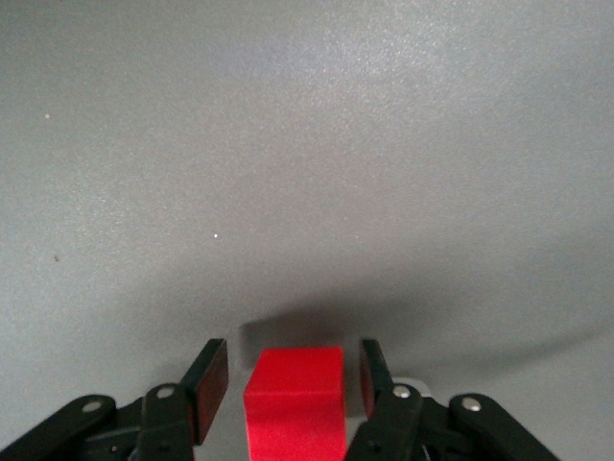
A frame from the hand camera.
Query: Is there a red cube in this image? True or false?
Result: true
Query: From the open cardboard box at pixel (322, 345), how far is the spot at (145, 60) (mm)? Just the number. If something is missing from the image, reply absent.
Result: absent
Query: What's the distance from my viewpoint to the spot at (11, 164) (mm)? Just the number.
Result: 162
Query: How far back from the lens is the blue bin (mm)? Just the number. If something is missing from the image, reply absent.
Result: absent
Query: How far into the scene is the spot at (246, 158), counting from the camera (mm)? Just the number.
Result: 155
